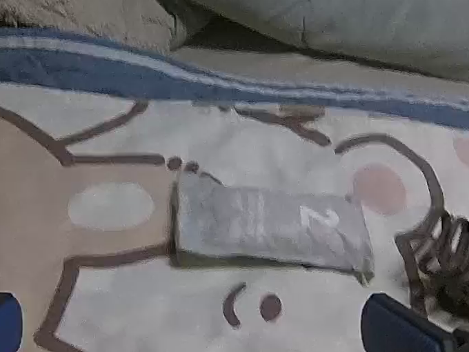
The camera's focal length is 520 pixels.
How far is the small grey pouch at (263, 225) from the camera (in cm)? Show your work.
Physical span ≈ 14.2 cm
Opposite edges: (175, 211), (370, 242)
Span in pixels = sqrt((370 - 175)^2 + (242 - 211)^2) = 197 px
Depth = focal length * physical span / span in pixels = 520 * 14.2 / 197 = 37.5 cm
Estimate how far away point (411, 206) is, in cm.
38.4
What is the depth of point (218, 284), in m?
0.344
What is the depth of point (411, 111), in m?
0.464
